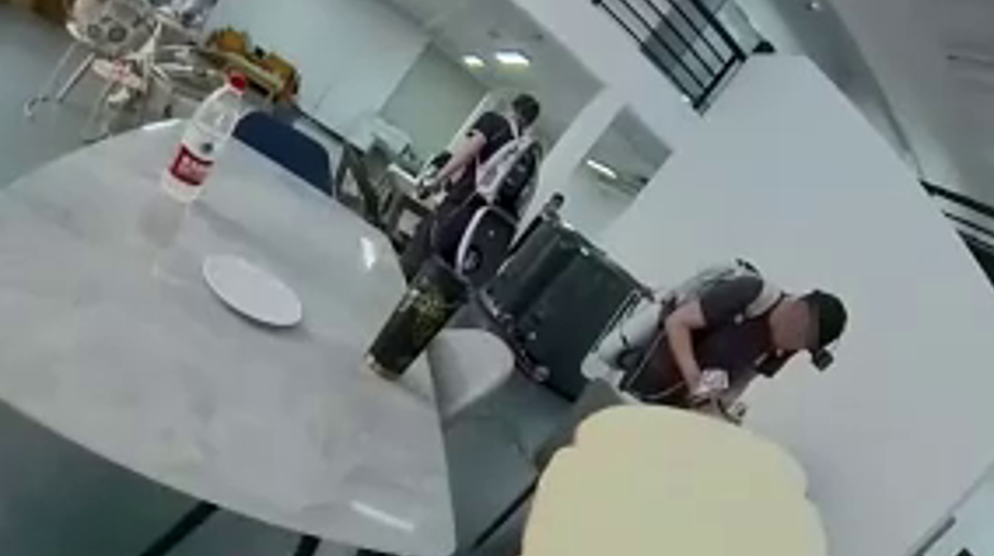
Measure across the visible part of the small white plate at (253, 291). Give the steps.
Physical span: about 15.3 cm
Edge pixels: (206, 261), (296, 321)
Span in pixels = sqrt((296 - 206)^2 + (321 - 261)^2) = 108 px
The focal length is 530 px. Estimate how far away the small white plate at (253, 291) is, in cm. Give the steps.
Depth = focal length * physical span / span in pixels = 530 * 15.3 / 108 = 75.1 cm
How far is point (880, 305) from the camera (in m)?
2.639
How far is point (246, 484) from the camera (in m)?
0.448
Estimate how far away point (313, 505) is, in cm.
48.4
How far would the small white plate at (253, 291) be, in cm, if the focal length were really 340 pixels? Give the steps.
Depth = focal length * physical span / span in pixels = 340 * 15.3 / 108 = 48.2 cm
